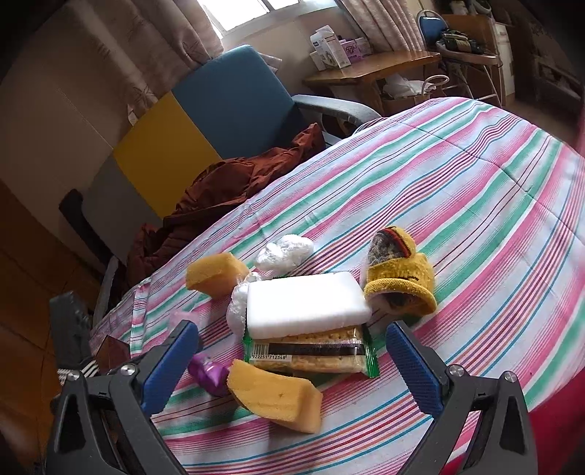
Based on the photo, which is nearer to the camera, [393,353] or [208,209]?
[393,353]

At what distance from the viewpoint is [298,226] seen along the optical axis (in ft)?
1.011

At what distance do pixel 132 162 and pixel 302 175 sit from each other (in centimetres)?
83.2

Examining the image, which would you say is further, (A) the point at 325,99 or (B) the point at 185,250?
(A) the point at 325,99

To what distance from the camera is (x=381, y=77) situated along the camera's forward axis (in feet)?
1.866

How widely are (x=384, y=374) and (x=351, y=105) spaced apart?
632 millimetres

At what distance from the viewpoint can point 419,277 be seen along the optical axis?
15.5cm

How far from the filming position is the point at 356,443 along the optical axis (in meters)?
0.129

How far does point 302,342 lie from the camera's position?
0.171 m

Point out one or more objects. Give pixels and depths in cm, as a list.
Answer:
- cracker packet (310,356): 16.4 cm
- striped sheet (457,205): 20.4 cm

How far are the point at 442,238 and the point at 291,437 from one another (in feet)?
0.796

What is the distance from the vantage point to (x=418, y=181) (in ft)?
0.818

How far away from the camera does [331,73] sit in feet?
2.497

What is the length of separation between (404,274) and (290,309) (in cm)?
9.2

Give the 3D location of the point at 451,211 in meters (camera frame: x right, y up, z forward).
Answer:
(0.181, 0.050, 0.204)

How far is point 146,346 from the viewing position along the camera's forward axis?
321 mm

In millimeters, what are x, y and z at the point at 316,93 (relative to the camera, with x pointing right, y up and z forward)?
(132, 872, 974)

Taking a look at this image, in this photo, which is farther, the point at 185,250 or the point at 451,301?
the point at 185,250
